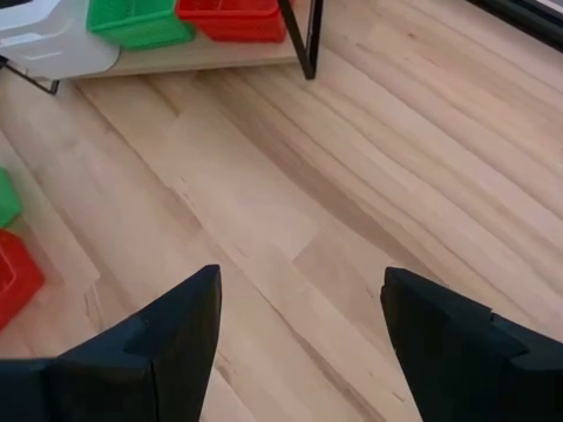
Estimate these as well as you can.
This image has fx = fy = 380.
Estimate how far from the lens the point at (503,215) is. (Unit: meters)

0.363 meters

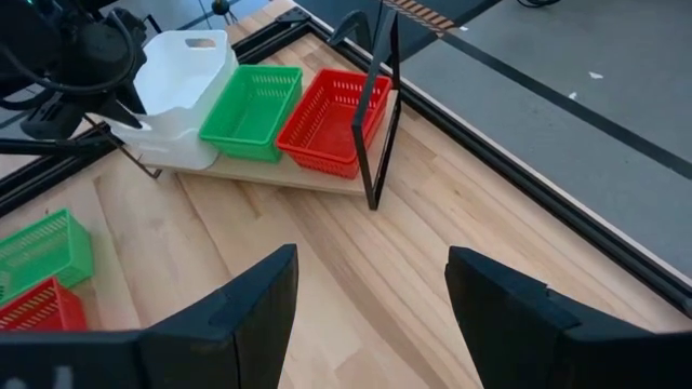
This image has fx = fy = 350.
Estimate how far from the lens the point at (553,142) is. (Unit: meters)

1.480 meters

